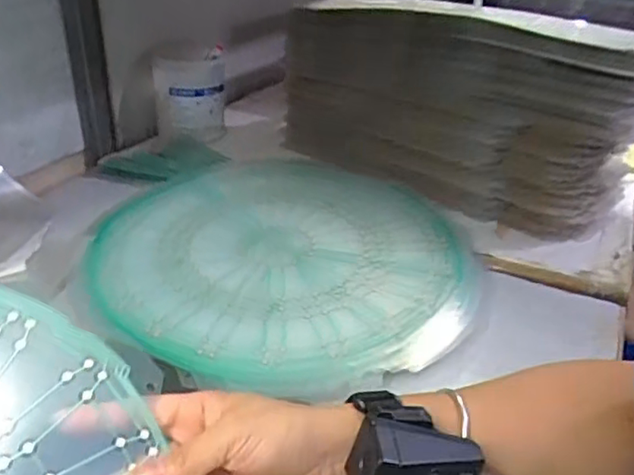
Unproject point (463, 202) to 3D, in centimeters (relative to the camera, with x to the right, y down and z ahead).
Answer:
(16.5, -3.9, 68.2)

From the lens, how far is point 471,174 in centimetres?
68.0

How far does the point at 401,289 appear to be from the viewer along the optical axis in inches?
21.07

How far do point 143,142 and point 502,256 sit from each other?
0.54 meters

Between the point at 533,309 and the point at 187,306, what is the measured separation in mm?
306

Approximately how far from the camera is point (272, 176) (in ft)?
2.40

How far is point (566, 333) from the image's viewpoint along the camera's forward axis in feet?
1.71

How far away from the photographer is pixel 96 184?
29.17 inches

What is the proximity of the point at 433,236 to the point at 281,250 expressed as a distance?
155 mm

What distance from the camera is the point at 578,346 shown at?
20.03 inches

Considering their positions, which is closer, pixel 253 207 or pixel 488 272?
pixel 488 272

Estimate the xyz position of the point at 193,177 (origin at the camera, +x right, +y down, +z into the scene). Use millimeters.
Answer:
(-148, -71, 720)

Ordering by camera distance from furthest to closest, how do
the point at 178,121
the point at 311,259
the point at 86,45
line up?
the point at 178,121
the point at 86,45
the point at 311,259

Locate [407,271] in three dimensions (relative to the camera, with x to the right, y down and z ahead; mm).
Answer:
(84, 31, 561)

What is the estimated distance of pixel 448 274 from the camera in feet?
1.84

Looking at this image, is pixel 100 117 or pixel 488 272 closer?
pixel 488 272

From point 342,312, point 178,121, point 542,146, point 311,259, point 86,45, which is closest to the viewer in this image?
point 342,312

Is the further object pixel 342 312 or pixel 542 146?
pixel 542 146

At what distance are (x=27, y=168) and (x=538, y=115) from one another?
22.19 inches

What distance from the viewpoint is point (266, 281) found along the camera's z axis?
0.54 meters

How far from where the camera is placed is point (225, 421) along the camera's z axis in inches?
13.01

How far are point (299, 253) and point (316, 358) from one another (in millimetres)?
150

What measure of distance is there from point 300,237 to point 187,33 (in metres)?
0.71
